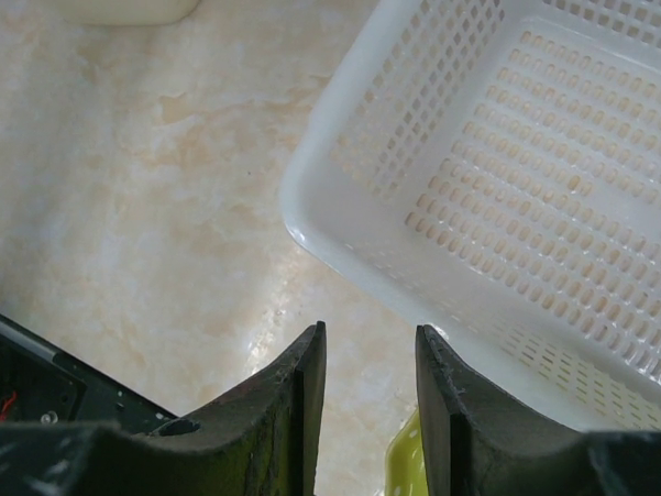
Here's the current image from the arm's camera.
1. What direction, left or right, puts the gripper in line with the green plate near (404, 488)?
right
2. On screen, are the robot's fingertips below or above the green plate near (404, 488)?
above
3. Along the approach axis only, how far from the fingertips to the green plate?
1.2 centimeters
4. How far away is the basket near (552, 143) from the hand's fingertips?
25.0 centimeters
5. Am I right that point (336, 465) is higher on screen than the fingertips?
no
